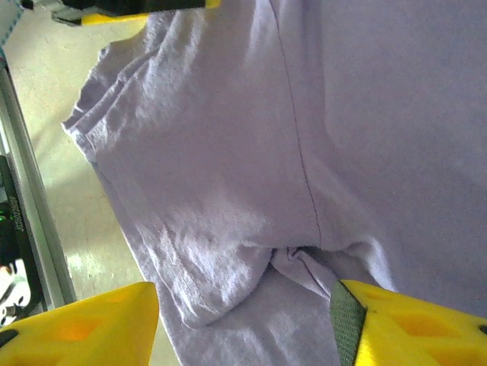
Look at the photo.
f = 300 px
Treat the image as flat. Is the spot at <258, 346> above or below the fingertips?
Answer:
below
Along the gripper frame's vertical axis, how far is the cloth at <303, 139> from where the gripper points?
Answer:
up: 23 mm
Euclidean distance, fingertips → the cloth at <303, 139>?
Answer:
95 mm
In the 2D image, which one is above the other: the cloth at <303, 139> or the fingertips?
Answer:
the cloth at <303, 139>
